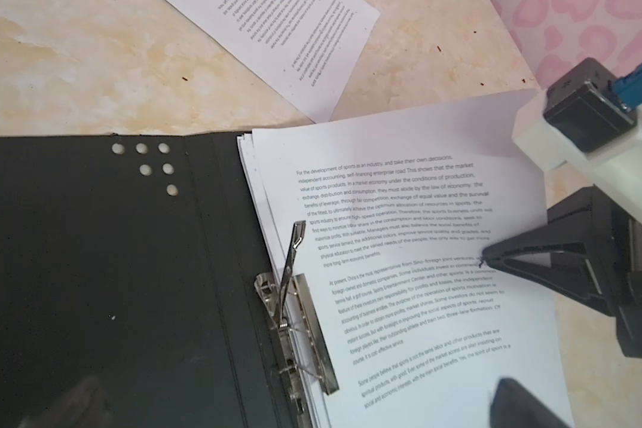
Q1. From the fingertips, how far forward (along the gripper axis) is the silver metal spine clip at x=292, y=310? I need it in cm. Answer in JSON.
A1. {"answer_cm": 13.1}

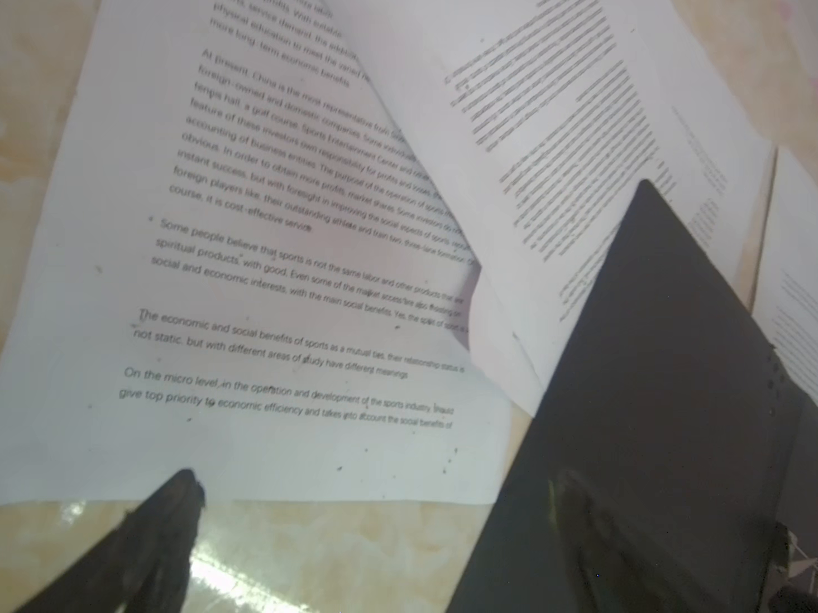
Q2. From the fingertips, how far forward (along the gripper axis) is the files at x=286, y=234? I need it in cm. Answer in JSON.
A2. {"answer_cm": 8.5}

